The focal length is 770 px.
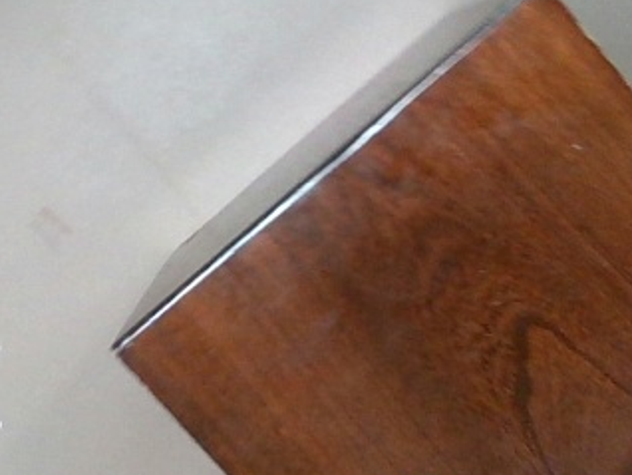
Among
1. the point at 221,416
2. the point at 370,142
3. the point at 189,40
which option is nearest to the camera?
the point at 370,142

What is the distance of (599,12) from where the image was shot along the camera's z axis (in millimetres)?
543

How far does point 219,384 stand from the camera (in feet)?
1.20

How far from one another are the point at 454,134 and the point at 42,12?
330 mm

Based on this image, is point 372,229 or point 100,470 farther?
point 100,470

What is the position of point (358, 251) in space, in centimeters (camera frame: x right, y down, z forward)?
(1.8, 0.6, 35.5)

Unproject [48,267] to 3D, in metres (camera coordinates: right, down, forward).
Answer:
(-0.202, 0.023, 0.562)

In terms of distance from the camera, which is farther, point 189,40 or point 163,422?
point 163,422

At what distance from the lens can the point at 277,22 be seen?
53.3 centimetres

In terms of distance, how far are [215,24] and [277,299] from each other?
25.3 cm

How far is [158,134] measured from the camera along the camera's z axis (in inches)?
21.45

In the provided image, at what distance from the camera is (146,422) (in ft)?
1.94

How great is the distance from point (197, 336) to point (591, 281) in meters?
0.18

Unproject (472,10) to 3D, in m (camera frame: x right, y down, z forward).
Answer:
(0.094, -0.140, 0.487)

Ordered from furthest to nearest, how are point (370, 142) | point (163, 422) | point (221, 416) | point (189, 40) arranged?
point (163, 422) > point (189, 40) > point (221, 416) > point (370, 142)

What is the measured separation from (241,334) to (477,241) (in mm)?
115

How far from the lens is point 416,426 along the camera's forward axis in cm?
37.3

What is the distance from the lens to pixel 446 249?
35.6 cm

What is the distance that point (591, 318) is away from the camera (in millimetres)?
365

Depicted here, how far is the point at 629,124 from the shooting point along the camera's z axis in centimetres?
34.8

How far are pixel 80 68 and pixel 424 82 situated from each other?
0.956ft

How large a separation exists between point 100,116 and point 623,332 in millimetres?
364

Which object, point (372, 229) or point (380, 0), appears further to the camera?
point (380, 0)
